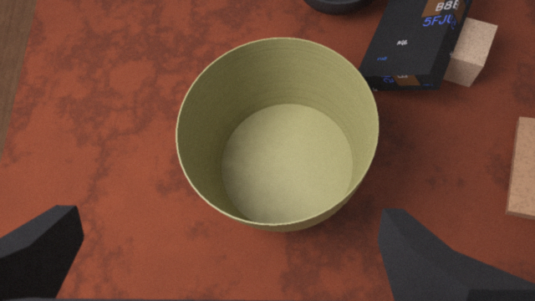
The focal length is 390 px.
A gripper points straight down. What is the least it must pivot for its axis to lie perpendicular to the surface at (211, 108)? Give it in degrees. 84
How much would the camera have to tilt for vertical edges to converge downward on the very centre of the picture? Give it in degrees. 22
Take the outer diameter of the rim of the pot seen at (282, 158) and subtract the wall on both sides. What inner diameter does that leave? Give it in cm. 17.4
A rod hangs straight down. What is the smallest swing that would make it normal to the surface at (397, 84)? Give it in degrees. 90
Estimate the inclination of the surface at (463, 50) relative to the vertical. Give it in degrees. 90
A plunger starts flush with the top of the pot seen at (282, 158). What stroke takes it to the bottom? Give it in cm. 11.1
